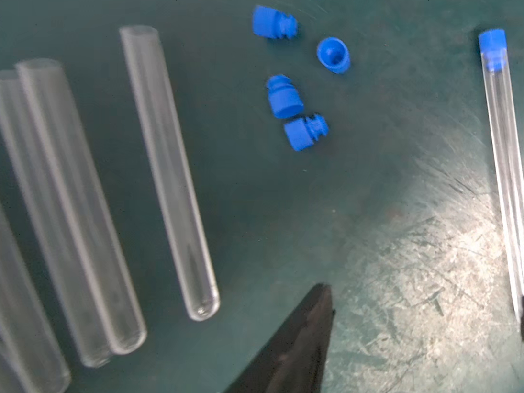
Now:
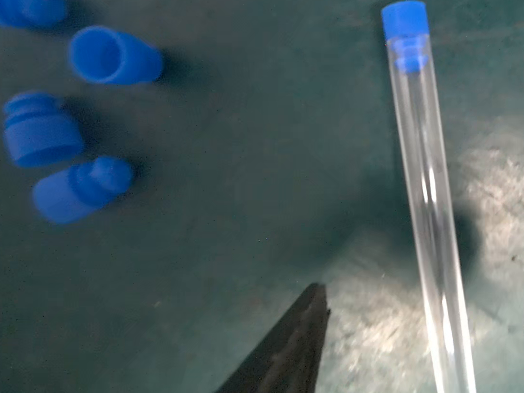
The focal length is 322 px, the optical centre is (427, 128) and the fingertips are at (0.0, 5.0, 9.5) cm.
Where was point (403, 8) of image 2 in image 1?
[493, 33]
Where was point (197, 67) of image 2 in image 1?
[368, 64]
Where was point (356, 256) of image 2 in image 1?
[456, 186]
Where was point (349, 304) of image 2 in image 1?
[451, 217]
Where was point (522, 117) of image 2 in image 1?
out of view
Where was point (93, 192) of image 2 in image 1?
[314, 132]
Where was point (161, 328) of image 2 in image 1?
[334, 227]
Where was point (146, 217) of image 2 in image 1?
[333, 153]
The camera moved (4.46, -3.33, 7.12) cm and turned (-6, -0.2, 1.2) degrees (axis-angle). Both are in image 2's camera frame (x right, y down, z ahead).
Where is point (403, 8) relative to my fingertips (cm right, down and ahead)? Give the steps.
Match in image 1: (493, 33)
Lens distortion: small
With the camera's turn undone = (493, 33) rotated by (6, 0.2, -1.2) degrees = (494, -7)
Parallax in x = 494 − 403 = 91 px
Pixels from centre = 494 − 427 = 67 px
Depth = (focal length × move right − pixels from centre × move ahead) ÷ parallax = (322 × 4.46 − 67 × 7.12) ÷ 91 = (1436.12 − 477.04) ÷ 91 = 959.08 ÷ 91 = 10.5 cm
Right of the camera ≈ -0.8 cm
Down from the camera ≈ -3.7 cm
From the fingertips = (right, down, depth) − fingertips = (-0.8, -3.7, 10.5) − (0.0, 5.0, 9.5) = (-0.8, -8.7, 1.0) cm
Is that point where the fingertips would close? no
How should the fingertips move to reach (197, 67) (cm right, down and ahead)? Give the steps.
Match in image 1: (368, 64)
Lens distortion: small
With the camera's turn undone = (368, 64) rotated by (6, 0.2, -1.2) degrees = (366, 29)
Parallax in x = 366 − 197 = 169 px
Pixels from centre = 366 − 427 = -61 px
Depth = (focal length × move right − pixels from centre × move ahead) ÷ parallax = (322 × 4.46 − (-61) × 7.12) ÷ 169 = (1436.12 − (-434.32)) ÷ 169 = 1870.44 ÷ 169 = 11.1 cm
Right of the camera = (x − centre x) × depth ÷ focal length = (197 − 427) × 11.1 ÷ 322 = -7.9 cm
Down from the camera = (y − centre y) × depth ÷ focal length = (67 − 128) × 11.1 ÷ 322 = -2.1 cm
From the fingertips = (right, down, depth) − fingertips = (-7.9, -2.1, 11.1) − (0.0, 5.0, 9.5) = (-7.9, -7.1, 1.6) cm
Is that point where the fingertips would close? no
